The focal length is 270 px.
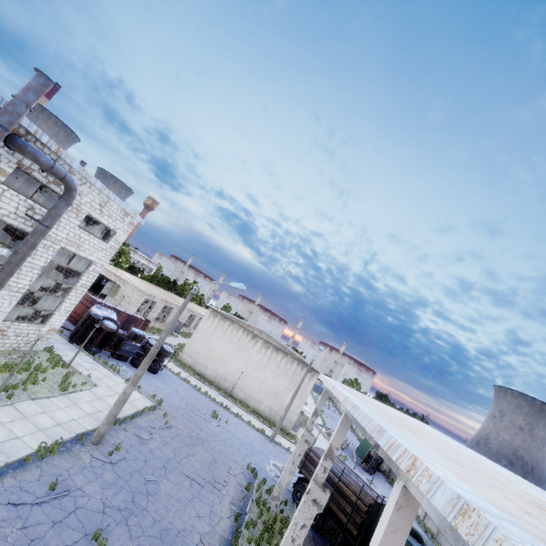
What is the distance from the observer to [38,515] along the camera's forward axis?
8898 mm

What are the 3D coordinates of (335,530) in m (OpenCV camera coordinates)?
(3.56, 14.62, 15.52)

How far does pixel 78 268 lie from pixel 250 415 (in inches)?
908

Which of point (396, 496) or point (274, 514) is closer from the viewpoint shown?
point (396, 496)

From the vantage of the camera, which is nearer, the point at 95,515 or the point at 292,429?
the point at 95,515

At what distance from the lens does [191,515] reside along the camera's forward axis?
491 inches

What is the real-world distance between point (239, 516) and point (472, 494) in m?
14.7

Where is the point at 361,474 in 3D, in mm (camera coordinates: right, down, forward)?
(10805, 24689, 33406)

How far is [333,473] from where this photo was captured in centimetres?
1750

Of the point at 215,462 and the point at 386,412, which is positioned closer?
the point at 386,412

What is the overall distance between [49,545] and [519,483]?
45.7 ft

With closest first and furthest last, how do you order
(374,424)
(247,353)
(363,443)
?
(374,424) → (247,353) → (363,443)

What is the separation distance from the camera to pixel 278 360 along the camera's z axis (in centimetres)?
3403

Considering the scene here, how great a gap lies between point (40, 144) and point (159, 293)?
37.0 m

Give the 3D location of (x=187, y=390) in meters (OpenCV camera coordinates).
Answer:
(-8.55, 11.70, 27.23)

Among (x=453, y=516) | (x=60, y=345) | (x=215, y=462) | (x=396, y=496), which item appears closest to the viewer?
(x=453, y=516)

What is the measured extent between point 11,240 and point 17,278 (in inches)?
356

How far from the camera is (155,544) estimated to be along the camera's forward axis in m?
10.2

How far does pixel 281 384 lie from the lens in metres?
33.3

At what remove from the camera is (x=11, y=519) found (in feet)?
27.5

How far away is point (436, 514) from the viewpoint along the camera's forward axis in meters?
3.72

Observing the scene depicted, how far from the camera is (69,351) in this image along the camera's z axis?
21000mm

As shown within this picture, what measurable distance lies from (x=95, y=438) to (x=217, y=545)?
7.36 metres
